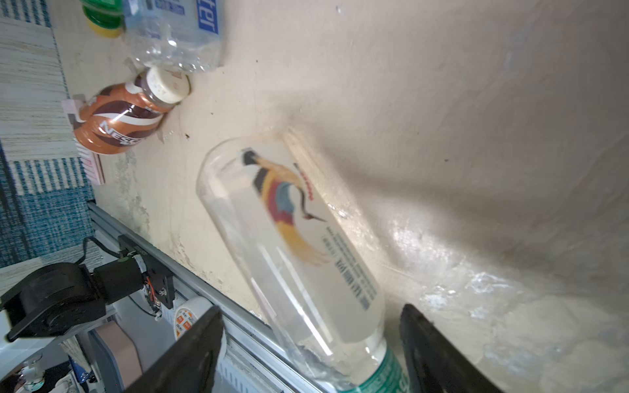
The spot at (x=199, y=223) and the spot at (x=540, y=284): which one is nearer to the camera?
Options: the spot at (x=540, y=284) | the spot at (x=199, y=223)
the spot at (x=540, y=284)
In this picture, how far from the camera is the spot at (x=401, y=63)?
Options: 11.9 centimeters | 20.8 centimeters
11.9 centimeters
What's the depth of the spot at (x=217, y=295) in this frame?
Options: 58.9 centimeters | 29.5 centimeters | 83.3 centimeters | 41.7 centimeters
29.5 centimeters
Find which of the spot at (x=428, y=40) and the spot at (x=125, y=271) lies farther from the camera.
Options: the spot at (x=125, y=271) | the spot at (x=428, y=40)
the spot at (x=125, y=271)
